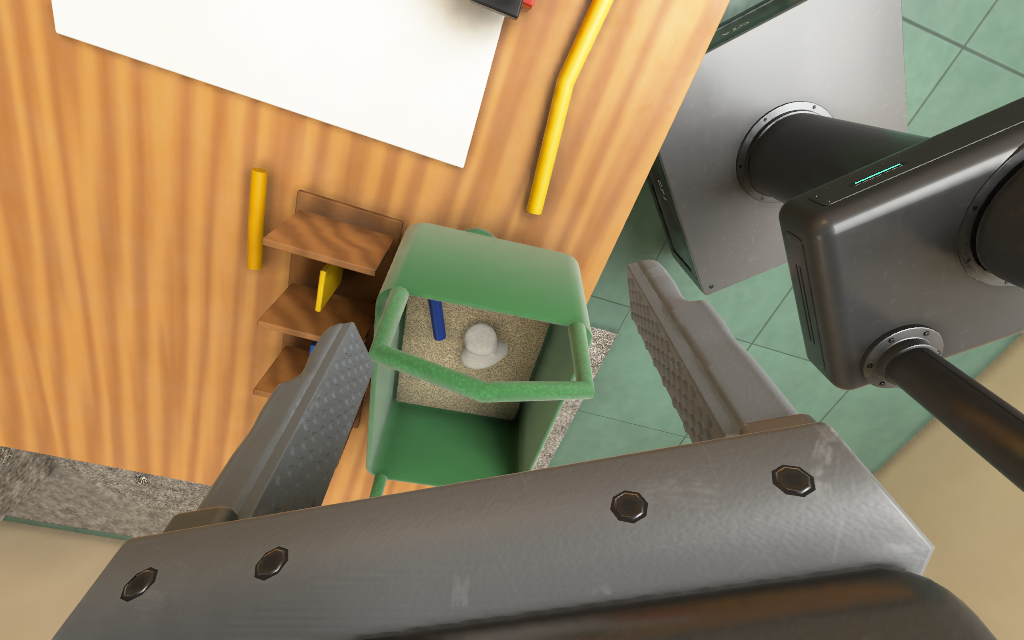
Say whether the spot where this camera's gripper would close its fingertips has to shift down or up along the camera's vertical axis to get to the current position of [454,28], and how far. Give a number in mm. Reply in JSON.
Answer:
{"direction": "up", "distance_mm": 278}

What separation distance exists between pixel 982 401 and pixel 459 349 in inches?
21.55

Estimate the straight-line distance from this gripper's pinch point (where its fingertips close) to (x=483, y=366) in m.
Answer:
0.440

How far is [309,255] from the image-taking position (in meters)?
0.447

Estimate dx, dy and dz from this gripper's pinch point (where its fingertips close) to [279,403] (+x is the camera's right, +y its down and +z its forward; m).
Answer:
(-0.055, 0.023, -0.035)

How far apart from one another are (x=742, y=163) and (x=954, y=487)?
1556 mm

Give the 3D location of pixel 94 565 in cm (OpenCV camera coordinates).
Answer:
(-173.6, 102.1, 189.4)

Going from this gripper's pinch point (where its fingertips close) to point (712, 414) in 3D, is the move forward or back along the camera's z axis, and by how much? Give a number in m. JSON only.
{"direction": "back", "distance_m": 0.068}

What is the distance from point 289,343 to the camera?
0.611 m

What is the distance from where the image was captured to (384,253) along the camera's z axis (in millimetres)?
494

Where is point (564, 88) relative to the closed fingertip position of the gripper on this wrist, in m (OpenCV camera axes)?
(0.059, -0.229, 0.298)

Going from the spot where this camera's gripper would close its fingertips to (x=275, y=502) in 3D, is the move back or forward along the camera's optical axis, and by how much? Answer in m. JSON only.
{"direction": "back", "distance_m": 0.057}

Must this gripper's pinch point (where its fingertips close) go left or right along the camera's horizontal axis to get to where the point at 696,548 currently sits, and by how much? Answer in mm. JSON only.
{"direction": "right", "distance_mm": 28}

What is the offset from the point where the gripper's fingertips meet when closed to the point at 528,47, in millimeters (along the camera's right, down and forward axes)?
(23, -268, 295)

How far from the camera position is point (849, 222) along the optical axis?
0.465 m

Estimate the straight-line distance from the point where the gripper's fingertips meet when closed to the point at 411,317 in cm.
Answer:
42.0

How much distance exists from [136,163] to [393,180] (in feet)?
0.913

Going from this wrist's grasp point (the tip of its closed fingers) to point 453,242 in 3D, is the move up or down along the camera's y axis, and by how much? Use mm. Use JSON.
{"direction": "up", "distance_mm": 79}

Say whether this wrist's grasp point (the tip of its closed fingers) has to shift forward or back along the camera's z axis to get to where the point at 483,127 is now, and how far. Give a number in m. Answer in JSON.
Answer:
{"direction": "forward", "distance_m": 0.332}

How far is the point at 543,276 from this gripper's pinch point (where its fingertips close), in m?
0.311
